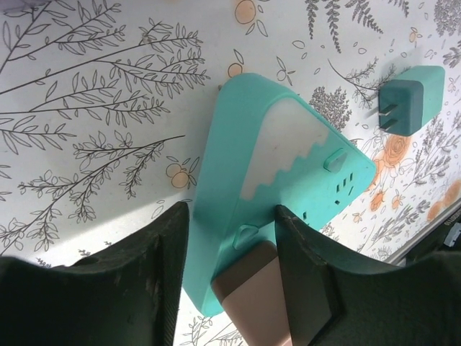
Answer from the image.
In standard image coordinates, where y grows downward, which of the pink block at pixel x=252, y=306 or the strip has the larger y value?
the pink block
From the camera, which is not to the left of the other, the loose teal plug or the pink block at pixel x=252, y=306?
the loose teal plug
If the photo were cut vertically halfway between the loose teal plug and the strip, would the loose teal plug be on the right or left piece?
right
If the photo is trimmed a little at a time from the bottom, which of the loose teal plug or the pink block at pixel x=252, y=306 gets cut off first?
the pink block
